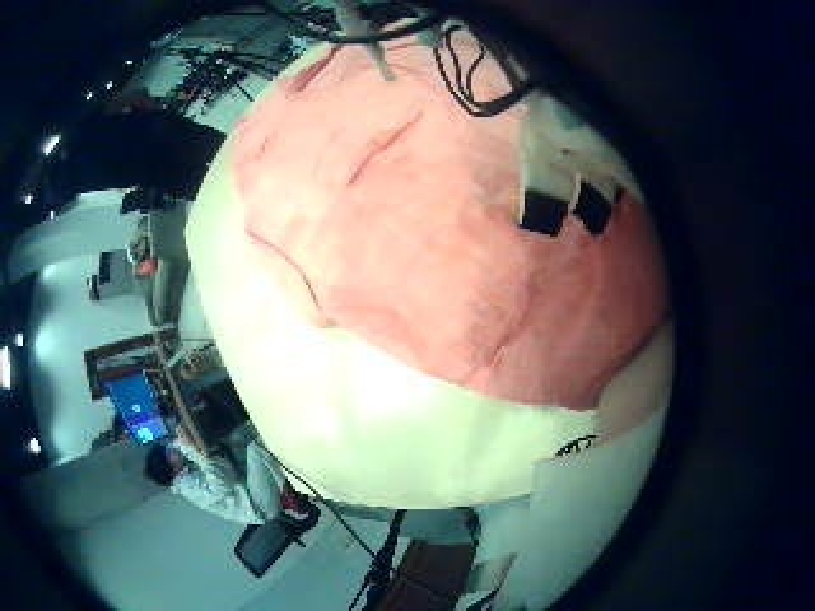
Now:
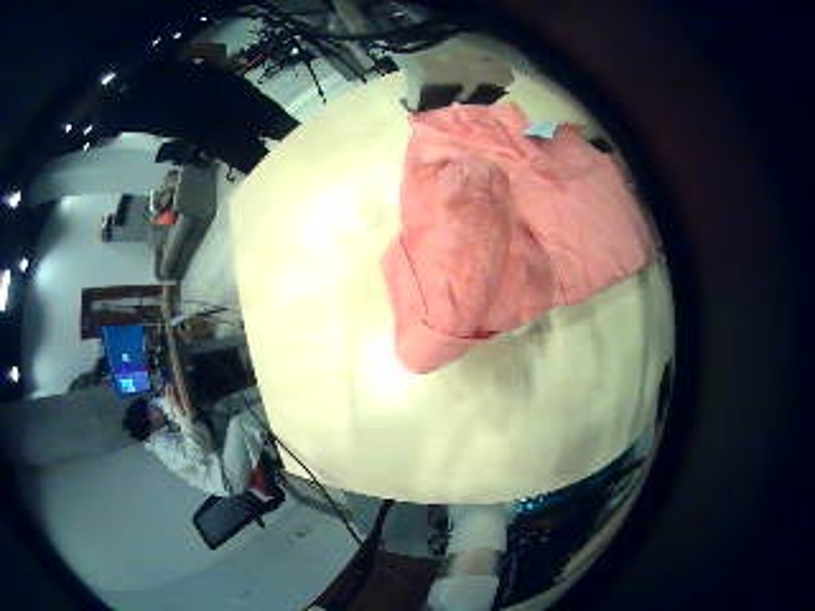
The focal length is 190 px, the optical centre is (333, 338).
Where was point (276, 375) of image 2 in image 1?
[259, 395]
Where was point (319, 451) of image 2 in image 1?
[324, 468]
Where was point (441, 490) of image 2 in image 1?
[462, 490]
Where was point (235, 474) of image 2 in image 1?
[265, 499]
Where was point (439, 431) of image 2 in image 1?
[439, 425]
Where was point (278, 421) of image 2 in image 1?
[276, 441]
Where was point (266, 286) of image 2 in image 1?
[227, 306]
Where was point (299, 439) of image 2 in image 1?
[300, 457]
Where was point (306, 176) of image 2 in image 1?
[237, 186]
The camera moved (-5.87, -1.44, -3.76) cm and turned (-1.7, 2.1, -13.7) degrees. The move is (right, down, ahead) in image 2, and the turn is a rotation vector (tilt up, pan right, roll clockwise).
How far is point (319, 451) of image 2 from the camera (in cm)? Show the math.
In image 1: (324, 468)
Lens distortion: too large to triangulate
Depth by eye ≈ 33.7 cm
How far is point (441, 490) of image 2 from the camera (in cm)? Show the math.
In image 1: (462, 490)
Lens distortion: too large to triangulate
Depth by eye ≈ 20.8 cm
